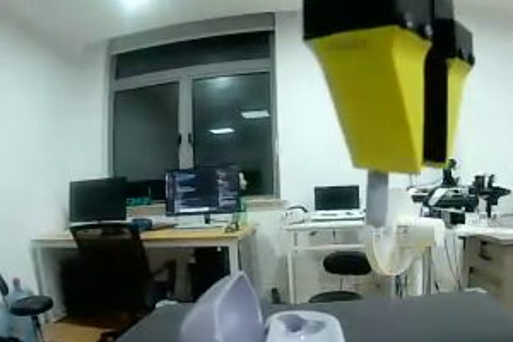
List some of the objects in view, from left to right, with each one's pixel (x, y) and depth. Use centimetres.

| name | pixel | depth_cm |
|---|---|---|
| computer monitor | [89, 200] | 259.5 |
| computer monitor | [207, 190] | 259.6 |
| computer monitor | [341, 197] | 266.0 |
| laptop | [341, 202] | 266.3 |
| black office chair | [351, 264] | 207.9 |

